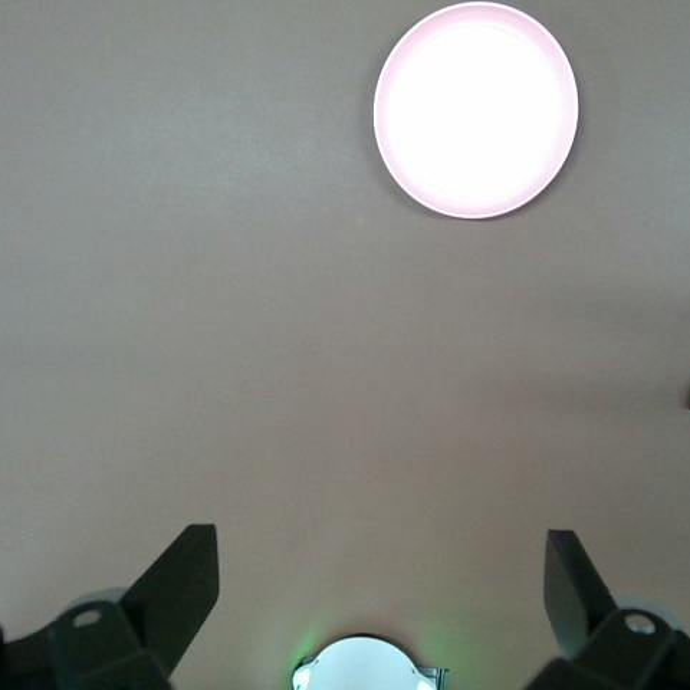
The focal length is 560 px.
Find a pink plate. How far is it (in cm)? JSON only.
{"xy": [475, 97], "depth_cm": 55.1}
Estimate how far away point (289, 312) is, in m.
0.62
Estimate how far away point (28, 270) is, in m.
0.63
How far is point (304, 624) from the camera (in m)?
0.72
